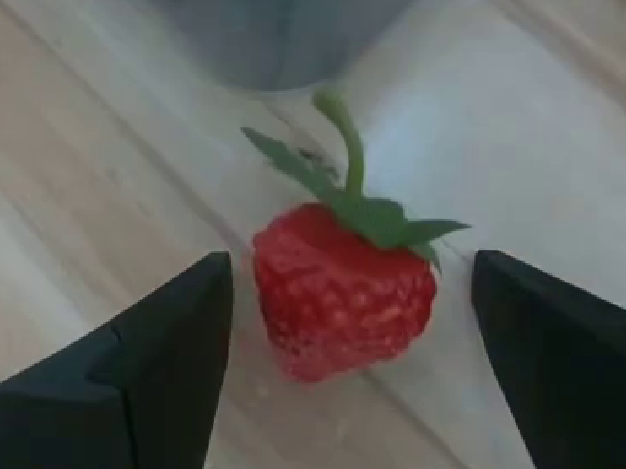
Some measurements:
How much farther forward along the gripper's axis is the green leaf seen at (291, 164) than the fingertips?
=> 1.6 cm
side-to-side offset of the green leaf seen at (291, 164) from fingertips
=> 1.3 cm left
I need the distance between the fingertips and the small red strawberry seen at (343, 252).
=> 1.1 cm
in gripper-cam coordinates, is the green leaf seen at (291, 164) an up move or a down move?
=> up
